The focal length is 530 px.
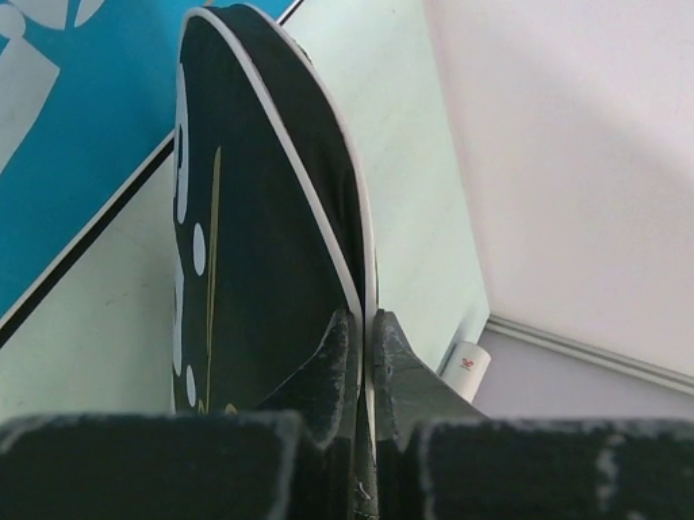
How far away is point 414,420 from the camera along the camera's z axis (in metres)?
0.075

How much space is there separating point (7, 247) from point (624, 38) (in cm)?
52.6

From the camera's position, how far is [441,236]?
2.475 ft

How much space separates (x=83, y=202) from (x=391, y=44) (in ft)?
1.173

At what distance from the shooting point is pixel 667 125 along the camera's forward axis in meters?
0.537

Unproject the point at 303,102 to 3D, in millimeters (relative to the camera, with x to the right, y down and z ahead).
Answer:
(-13, -48, 163)

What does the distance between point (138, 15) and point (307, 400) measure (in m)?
0.263

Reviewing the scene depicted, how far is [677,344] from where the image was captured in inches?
33.77

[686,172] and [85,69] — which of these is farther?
[686,172]

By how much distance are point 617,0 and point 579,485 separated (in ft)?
1.805

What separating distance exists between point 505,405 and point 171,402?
79.9 centimetres

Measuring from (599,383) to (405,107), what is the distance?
725 millimetres

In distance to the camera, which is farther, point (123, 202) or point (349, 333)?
point (123, 202)

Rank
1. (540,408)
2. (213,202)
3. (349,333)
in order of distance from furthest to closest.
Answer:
(540,408) → (213,202) → (349,333)

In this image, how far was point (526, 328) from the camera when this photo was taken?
107.4 cm

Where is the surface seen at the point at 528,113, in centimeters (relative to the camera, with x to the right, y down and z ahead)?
(21.5, -17.4, 61.5)

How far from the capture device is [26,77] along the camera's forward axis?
241 millimetres

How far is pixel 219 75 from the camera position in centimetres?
18.8

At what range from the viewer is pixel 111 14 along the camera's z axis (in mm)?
265

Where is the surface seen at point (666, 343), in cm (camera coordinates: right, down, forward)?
(54.8, 14.3, 87.3)

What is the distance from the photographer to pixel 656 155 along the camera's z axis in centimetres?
57.4

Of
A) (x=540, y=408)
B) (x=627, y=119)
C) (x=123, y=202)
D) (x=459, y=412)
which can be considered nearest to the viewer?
(x=459, y=412)

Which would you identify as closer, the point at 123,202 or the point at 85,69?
the point at 85,69
